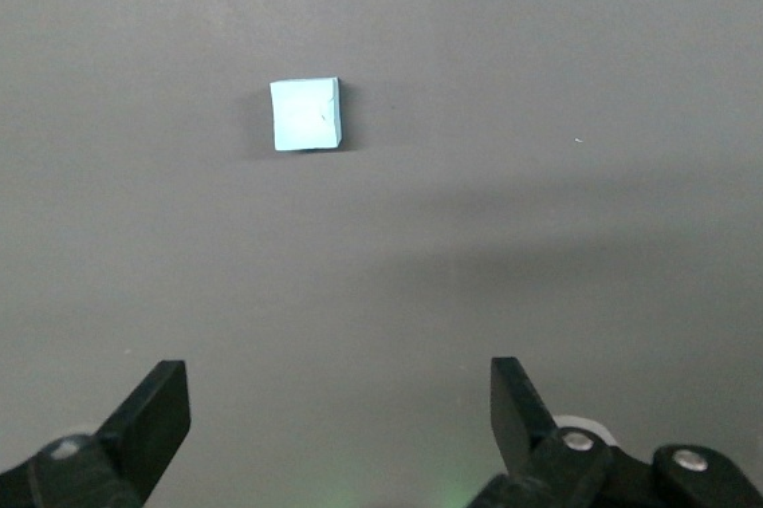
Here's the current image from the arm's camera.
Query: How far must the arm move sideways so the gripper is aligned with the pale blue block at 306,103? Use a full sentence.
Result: Centering the tool tip on the pale blue block at 306,103 calls for a sideways translation of 5.2 centimeters to the left.
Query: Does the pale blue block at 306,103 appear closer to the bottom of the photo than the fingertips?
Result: No.
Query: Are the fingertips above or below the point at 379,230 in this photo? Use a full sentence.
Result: The fingertips appear below the point at 379,230 in the photo.
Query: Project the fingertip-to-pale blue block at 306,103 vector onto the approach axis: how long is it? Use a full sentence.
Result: The approach depth from the fingertips to the pale blue block at 306,103 is about 32.2 centimeters.
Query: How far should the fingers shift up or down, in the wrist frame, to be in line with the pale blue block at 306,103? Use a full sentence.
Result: Measured in the wrist cam image, the pale blue block at 306,103's vertical distance from the end effector's aim line is 11.9 centimeters up.
